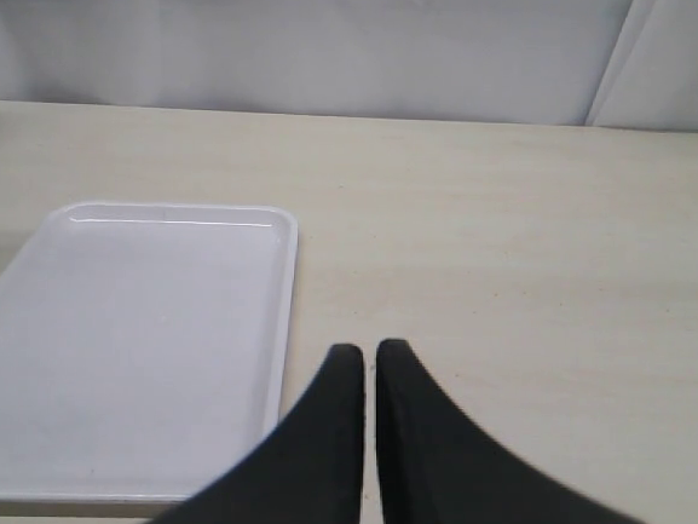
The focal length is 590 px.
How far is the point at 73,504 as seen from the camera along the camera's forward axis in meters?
0.301

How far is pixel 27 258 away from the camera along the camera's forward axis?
0.447 meters

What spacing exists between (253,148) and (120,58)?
19.9cm

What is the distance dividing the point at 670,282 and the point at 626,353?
0.103 m

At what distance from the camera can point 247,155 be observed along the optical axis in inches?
23.89

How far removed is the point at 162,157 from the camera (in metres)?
0.594

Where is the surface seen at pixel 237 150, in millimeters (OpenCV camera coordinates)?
(-115, -115, 613)

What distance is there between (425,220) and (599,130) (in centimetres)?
30.9

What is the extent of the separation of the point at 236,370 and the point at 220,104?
1.376 feet

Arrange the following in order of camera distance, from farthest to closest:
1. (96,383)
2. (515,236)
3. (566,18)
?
(566,18)
(515,236)
(96,383)

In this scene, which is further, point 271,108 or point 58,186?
point 271,108

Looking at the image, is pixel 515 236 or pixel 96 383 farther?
pixel 515 236

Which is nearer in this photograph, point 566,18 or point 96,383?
point 96,383

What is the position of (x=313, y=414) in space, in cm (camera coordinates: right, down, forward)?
(-0.5, 2.2, 8.6)

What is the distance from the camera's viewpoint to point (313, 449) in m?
0.076

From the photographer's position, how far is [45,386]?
359 mm

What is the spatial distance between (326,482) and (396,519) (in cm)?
2.6

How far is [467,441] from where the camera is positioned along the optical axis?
0.256 ft

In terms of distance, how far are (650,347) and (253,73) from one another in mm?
493

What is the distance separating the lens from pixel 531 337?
1.357ft

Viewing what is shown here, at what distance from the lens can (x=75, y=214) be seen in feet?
1.632

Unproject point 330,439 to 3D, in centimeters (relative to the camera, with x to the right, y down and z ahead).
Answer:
(-0.2, 2.3, 7.9)

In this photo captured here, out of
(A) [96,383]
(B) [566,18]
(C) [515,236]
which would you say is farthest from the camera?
(B) [566,18]
